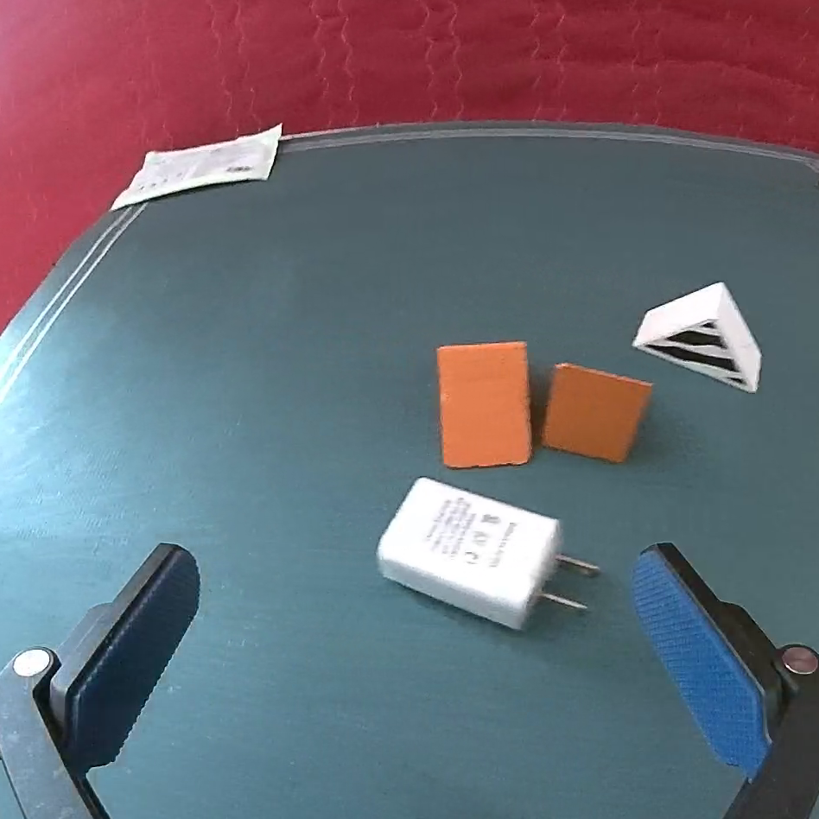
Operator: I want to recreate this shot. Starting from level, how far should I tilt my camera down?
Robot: around 47°
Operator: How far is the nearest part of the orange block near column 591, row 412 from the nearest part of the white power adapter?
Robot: around 39 millimetres
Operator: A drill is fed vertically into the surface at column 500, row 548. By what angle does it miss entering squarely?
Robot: around 3°
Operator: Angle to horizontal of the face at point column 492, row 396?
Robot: around 47°
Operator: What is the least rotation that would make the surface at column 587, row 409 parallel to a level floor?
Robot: around 90°
